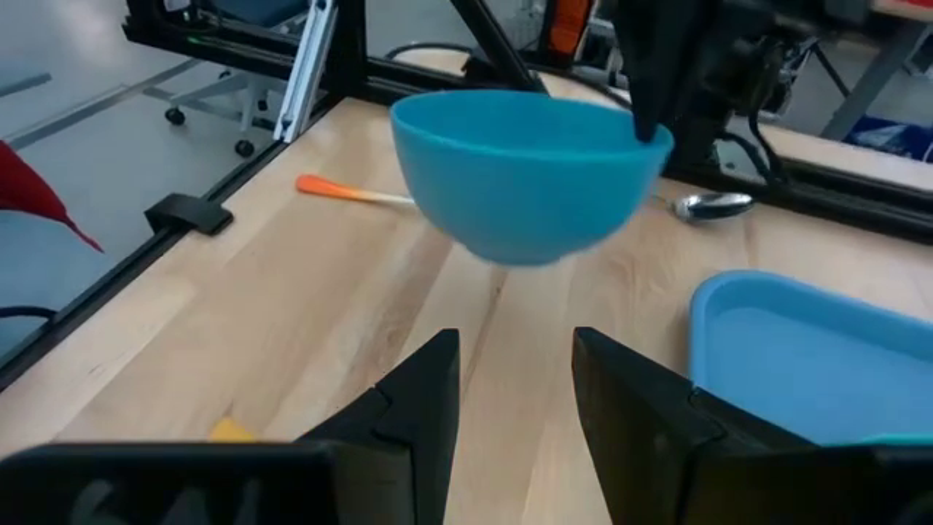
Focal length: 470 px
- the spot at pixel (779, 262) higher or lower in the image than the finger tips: higher
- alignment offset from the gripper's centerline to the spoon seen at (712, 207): 20 centimeters right, then 4 centimeters down
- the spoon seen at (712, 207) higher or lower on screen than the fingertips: higher
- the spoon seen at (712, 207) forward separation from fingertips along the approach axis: 31 centimeters
